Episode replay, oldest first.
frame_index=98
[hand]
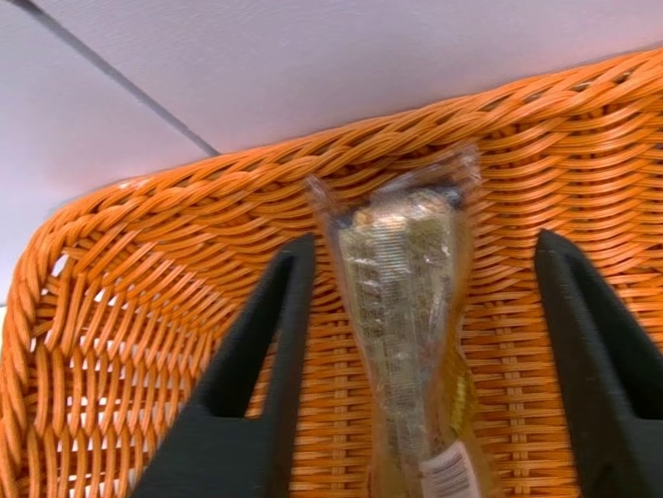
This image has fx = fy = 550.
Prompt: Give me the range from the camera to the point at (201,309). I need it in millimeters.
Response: 242 millimeters

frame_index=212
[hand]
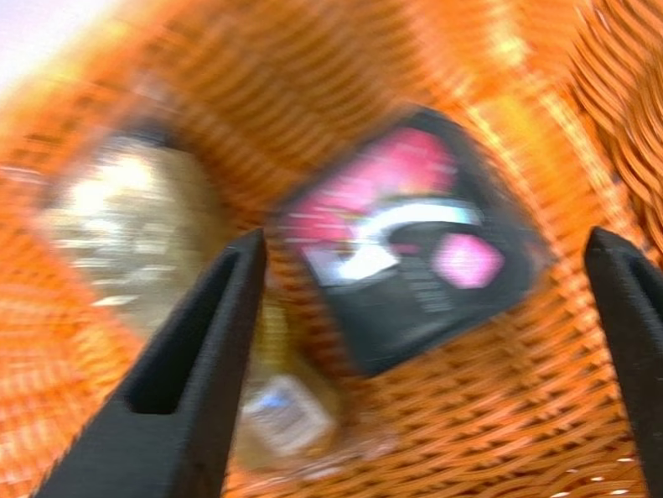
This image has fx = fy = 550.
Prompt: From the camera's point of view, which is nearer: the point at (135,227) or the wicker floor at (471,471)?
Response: the point at (135,227)

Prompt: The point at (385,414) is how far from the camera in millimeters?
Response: 190 millimeters

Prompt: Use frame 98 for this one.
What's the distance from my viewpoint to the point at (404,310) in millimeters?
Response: 155 millimeters

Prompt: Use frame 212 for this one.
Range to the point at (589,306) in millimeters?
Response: 171 millimeters

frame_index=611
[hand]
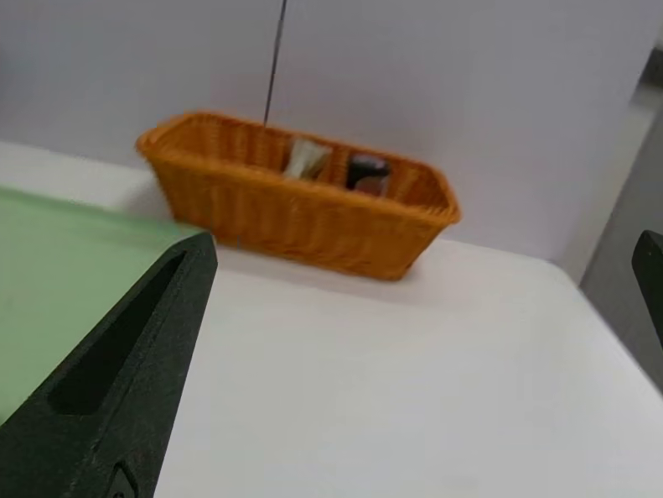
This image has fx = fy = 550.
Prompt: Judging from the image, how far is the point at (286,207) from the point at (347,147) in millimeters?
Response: 171 millimeters

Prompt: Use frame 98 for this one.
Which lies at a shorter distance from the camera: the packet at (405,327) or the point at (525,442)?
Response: the packet at (405,327)

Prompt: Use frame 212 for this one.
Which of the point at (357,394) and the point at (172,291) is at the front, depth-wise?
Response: the point at (172,291)

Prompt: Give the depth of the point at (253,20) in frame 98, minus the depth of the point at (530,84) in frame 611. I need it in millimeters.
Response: -465 millimeters

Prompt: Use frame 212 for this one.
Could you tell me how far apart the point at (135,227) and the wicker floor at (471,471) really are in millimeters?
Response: 134 millimeters

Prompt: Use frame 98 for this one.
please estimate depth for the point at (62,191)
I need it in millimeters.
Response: 212 millimeters

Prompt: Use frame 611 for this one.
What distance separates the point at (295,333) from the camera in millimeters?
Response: 406 millimeters

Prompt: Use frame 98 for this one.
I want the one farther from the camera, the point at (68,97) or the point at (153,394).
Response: the point at (153,394)

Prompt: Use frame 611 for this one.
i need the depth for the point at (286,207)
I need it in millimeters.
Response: 484 millimeters

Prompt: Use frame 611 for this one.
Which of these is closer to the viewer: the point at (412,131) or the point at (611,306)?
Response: the point at (412,131)

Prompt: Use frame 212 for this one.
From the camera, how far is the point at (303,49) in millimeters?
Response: 152 millimeters

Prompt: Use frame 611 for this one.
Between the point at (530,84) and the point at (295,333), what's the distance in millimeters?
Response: 403 millimeters

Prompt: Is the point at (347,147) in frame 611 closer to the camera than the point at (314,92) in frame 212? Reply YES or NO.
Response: NO

